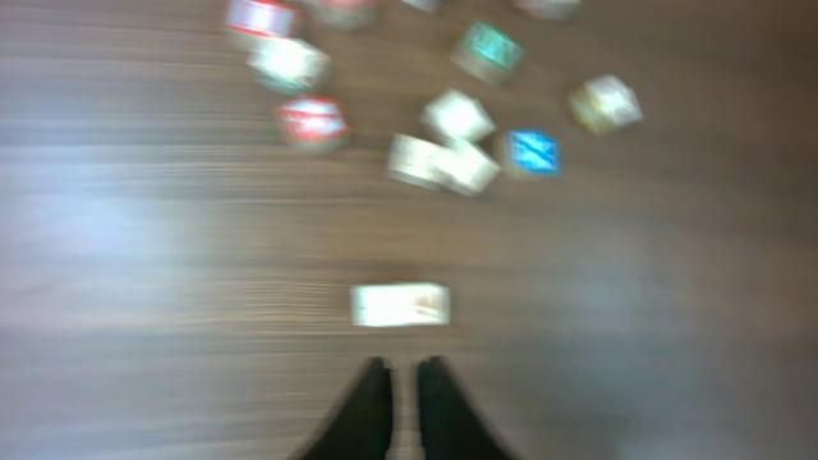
In the displayed image, does the cyan-faced cube seen at (487, 55) lie down or up relative to the baseball cube seen at (410, 304)? -> up
Considering the gripper fingers open to 1 in, is the cyan-faced cube seen at (487, 55) too wide to fit between them? -> yes
Would the baseball cube seen at (410, 304) be too wide to fit between fingers spread 2.3 in apart? -> no
